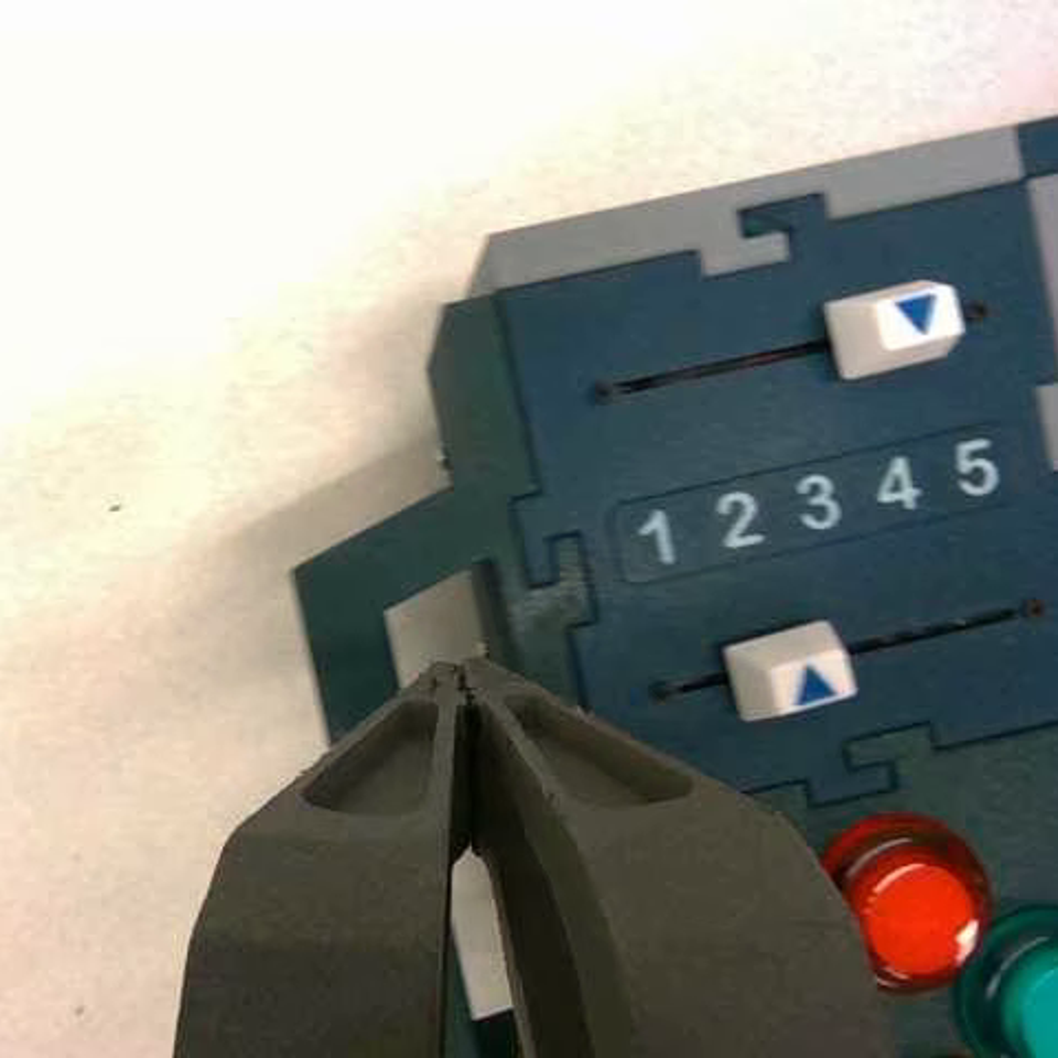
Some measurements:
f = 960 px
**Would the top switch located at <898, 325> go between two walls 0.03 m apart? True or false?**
True

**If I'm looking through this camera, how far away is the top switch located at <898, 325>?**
17 cm

